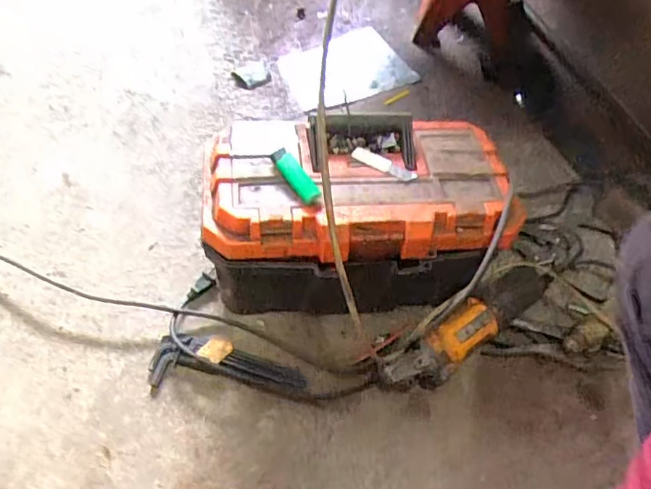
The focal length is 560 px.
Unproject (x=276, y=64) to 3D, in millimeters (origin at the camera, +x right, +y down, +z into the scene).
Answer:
(-104, -383, 1193)

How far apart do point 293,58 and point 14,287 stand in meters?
0.725

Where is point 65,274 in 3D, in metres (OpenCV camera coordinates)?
(-0.373, 0.043, 0.806)

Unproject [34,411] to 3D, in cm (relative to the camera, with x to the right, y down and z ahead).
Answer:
(-35.7, 20.4, 68.9)

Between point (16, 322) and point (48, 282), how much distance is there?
0.218 feet

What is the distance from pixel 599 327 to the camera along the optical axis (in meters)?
0.794

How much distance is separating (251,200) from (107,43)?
2.505 feet

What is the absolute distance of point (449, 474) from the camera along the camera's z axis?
694 mm

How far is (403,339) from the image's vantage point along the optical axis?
2.258 ft

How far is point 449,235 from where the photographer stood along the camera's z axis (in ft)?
2.185

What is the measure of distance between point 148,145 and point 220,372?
1.573ft

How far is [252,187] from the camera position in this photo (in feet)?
2.167

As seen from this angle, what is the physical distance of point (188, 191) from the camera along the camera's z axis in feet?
3.083

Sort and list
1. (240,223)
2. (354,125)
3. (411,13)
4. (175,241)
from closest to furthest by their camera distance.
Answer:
(240,223)
(354,125)
(175,241)
(411,13)

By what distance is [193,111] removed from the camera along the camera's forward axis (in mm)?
1068

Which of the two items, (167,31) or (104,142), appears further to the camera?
(167,31)

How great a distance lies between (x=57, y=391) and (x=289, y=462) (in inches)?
12.01

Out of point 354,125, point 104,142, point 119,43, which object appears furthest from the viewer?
point 119,43

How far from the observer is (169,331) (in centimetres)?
75.6

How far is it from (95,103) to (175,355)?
57.8cm

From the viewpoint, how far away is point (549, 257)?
0.872m

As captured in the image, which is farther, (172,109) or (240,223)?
(172,109)

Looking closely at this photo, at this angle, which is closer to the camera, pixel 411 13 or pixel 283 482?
pixel 283 482
